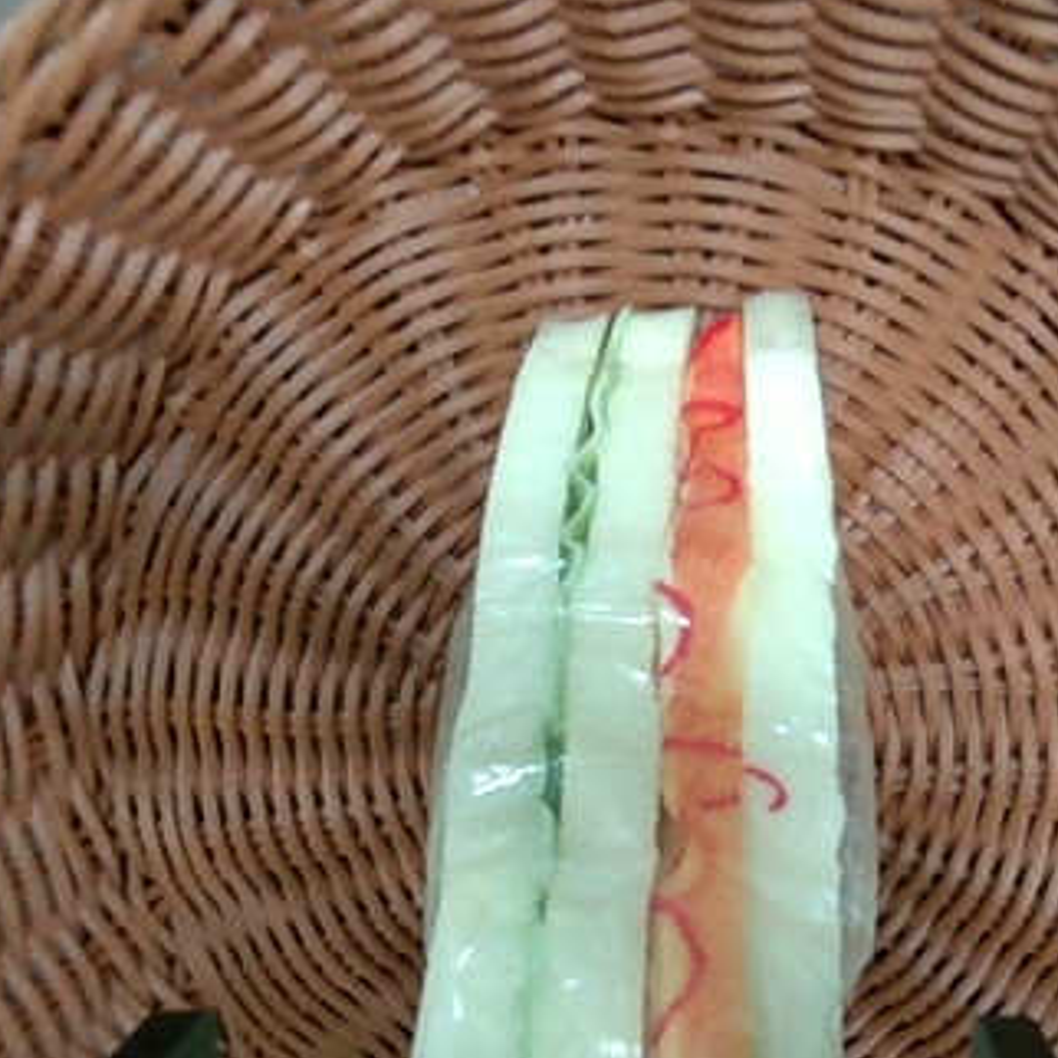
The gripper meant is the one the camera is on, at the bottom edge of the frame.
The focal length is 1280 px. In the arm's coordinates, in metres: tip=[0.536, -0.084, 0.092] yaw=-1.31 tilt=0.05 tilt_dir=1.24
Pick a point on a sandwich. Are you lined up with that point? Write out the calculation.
Sandwich: at (642, 842)
Going straight down, the gripper lands at: (604, 1036)
Error right in the picture ≈ 0.006 m
Error up in the picture ≈ 0.027 m
Picture right, in the arm's axes = (cos(yaw), sin(yaw)) = (cos(-1.31), sin(-1.31)) = (0.258, -0.966)
Picture up, in the arm's axes = (-sin(yaw), cos(yaw)) = (0.966, 0.258)
Move = error right · picture right + error up · picture up = 0.006 · (0.258, -0.966) + 0.027 · (0.966, 0.258) = (0.028, 0.001) m
Target = tip + move = (0.536, -0.084) + (0.028, 0.001) = (0.564, -0.083) m
Distance to move = √(0.028² + 0.001²) = 0.028 m
Lined up (within 0.02 m)? 0.028 ≥ 0.02, so no
